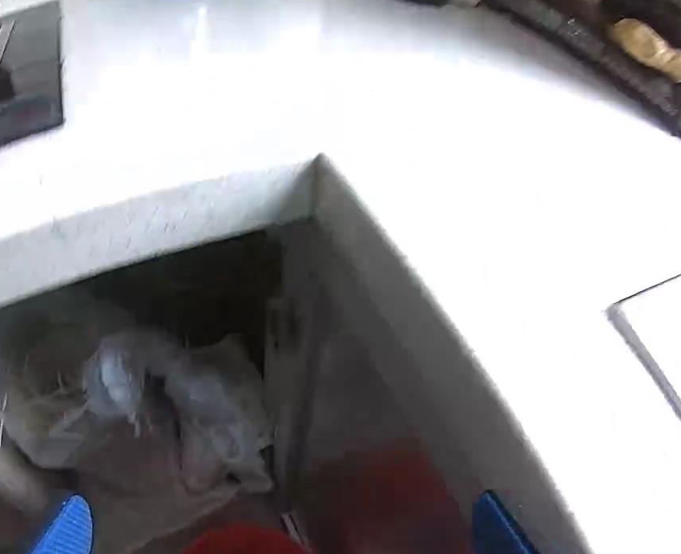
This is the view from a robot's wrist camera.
Query: Tell me if the white counter at <280, 82> is beyond 20 centimetres from the camera.
Result: Yes.
Query: Which sits in front relative to the camera, the spot at pixel <633, 285> or the spot at pixel <253, 458>? Reply in plain English.
Result: The spot at pixel <633, 285> is closer to the camera.
Query: Report the point-to-point distance between the spot at pixel <253, 458> and the spot at pixel <344, 14>. (Unit: centimeters) Reply in plain English.
Result: Around 58.8 centimetres, point to point.
Query: Which one is closer up, the spot at pixel <524, 27> or the spot at pixel <570, 284>? Reply in plain English.
Result: I'd say the spot at pixel <570, 284>.
Query: Say how far the white counter at <280, 82> is from the spot at pixel <524, 27>. (Unit: centimeters) Reply in plain English.
Result: Looks like 42.2 centimetres.
Query: From the camera, how far is the spot at pixel <14, 498>, in centimeters? Reply in plain English.
Result: That's 40.8 centimetres.
Query: Range to the spot at pixel <344, 14>, in centimeters? Reply in plain English.
Result: 45.7 centimetres from the camera.
